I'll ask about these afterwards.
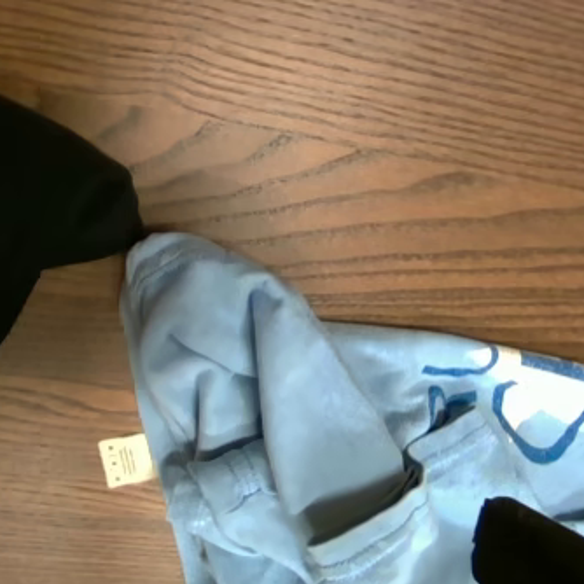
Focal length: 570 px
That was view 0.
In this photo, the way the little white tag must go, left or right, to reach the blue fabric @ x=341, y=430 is right.
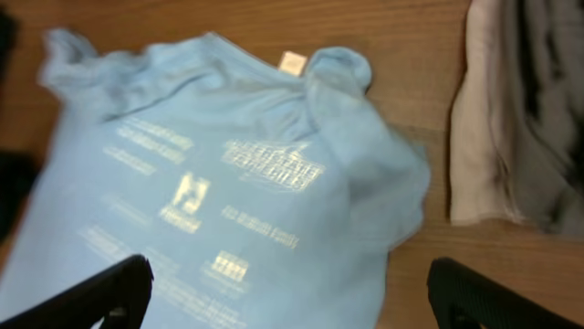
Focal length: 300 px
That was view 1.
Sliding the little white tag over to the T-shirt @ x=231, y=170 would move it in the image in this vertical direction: down.
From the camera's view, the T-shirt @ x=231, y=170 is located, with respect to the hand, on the left.
